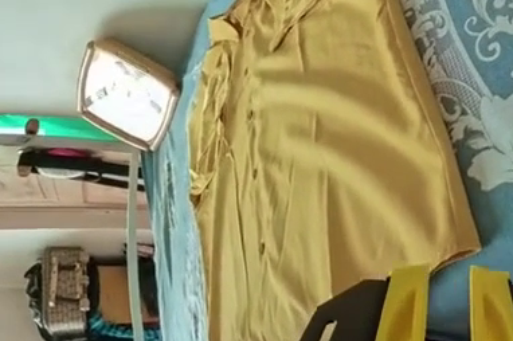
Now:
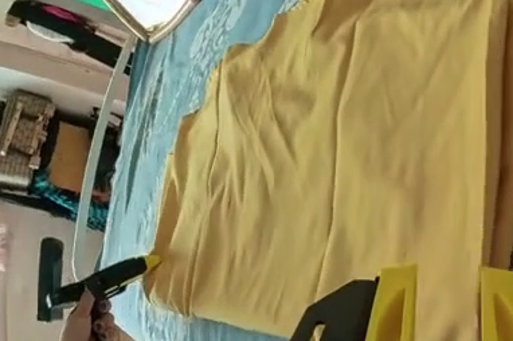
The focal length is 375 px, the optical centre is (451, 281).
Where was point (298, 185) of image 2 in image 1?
[283, 124]
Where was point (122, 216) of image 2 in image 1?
[171, 292]
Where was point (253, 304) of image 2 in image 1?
[273, 236]
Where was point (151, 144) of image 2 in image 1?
[177, 217]
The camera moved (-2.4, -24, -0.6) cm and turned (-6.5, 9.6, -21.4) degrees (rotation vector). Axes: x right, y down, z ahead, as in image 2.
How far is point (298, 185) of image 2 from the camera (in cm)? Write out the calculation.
Same point in image 1: (283, 124)
Lens distortion: too large to triangulate
Depth by eye ≈ 40.5 cm
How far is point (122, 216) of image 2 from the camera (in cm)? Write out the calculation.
Same point in image 1: (171, 292)
Lens distortion: too large to triangulate
Depth by eye ≈ 84.3 cm
